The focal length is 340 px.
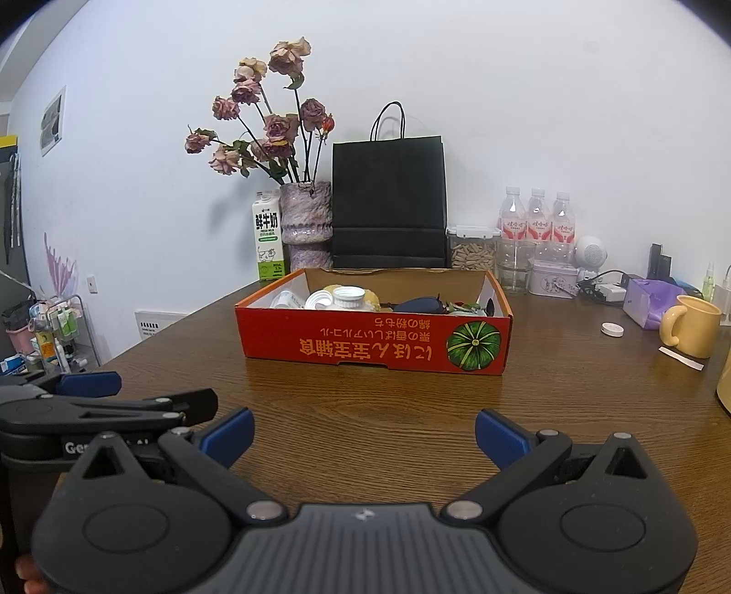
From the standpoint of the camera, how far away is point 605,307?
1.863 ft

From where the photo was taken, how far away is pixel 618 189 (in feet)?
2.018

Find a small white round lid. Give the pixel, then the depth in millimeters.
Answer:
(612,329), 447 millimeters

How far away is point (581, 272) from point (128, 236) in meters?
1.562

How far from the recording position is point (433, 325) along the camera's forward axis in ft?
1.166

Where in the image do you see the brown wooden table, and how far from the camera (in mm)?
[343, 411], 321 mm

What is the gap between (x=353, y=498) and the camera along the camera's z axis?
22.0 cm

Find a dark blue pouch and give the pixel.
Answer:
[423, 304]

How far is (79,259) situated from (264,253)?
132.0 centimetres

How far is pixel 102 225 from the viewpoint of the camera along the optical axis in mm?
1143

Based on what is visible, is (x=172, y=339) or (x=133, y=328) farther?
(x=133, y=328)

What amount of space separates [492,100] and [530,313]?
526mm

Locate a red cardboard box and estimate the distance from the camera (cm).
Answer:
[375,343], 38.1 cm

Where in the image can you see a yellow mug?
[692, 326]

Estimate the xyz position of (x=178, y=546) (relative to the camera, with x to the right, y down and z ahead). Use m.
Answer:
(-0.030, 0.035, 0.040)

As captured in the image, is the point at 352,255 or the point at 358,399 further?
the point at 352,255

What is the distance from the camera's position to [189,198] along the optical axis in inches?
38.07

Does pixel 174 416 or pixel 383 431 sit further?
pixel 383 431

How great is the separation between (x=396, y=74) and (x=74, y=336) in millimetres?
2051

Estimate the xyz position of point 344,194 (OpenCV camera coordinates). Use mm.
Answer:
(-49, -305, 726)

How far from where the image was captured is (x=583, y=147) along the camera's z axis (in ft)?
1.998

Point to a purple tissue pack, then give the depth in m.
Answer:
(649, 302), 0.444 m

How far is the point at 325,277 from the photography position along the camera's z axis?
2.002 feet
